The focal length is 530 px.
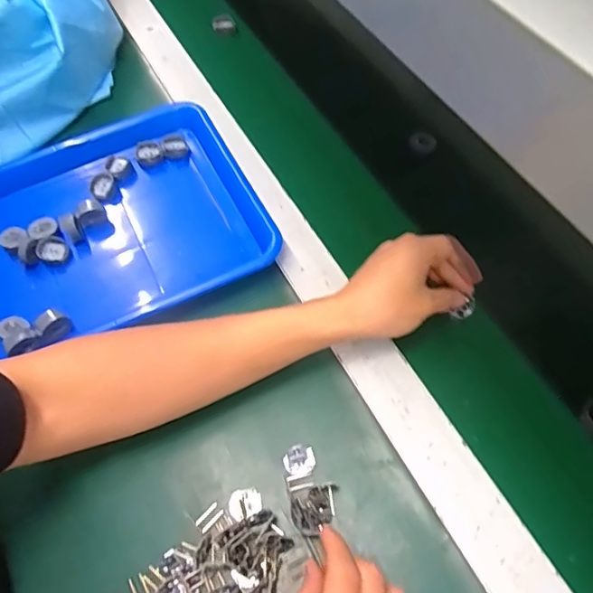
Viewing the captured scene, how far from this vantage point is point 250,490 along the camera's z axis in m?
0.404

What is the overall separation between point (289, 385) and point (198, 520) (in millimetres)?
125

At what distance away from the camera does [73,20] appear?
60.0 cm

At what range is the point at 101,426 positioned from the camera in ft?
1.245

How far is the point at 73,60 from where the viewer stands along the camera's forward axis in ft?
1.975

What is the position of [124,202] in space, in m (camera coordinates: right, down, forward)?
(-0.185, -0.100, 0.564)

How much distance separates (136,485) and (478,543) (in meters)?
0.257

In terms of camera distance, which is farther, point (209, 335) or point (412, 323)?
point (412, 323)

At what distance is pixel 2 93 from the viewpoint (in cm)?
57.4

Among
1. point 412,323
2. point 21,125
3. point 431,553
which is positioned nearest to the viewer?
point 431,553

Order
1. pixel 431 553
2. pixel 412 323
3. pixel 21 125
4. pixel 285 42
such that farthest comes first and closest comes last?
pixel 285 42 → pixel 21 125 → pixel 412 323 → pixel 431 553

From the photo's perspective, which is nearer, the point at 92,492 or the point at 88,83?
the point at 92,492

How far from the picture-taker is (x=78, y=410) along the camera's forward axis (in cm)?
36.4

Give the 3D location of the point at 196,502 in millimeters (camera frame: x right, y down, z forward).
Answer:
(-76, 157, 400)

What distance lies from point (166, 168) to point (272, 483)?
0.358m

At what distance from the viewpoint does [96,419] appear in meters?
0.374

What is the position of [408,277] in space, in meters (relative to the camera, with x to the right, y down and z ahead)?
(0.090, -0.016, 0.423)

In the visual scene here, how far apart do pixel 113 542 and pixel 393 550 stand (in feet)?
0.670

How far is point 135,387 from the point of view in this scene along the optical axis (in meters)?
0.377

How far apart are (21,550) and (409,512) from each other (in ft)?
0.937

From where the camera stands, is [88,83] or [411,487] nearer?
[411,487]

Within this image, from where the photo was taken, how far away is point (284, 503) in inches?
15.68

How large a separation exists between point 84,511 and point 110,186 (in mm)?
326
